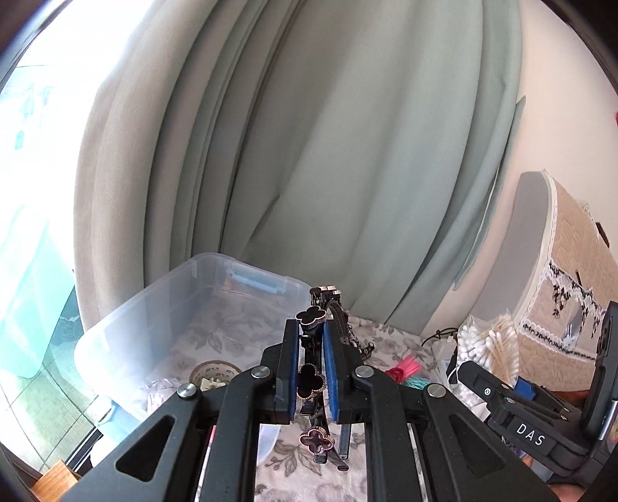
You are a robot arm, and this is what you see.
Please determine whether the black toothed headband at [312, 380] is closer to the camera than point [240, 285].
yes

Tell me how far into the scene point [294, 300] sits, measured from the camera. In inches, please. A rough figure will do.
about 15 inches

How far back from the lens is point [423, 302]? In inches, please. A rough figure will do.
about 22 inches

Camera distance of point [220, 369]? In inches, please. A rough figure will do.
about 12 inches

need distance point [168, 206] to the black toothed headband at [312, 380]
In inches, please. A rough figure will do.
about 12 inches

Point [386, 242] and point [313, 354]: which one is nearer to the camera?
point [313, 354]

what is distance of point [168, 206] to the camera
In inches, please. A rough figure will do.
about 11 inches

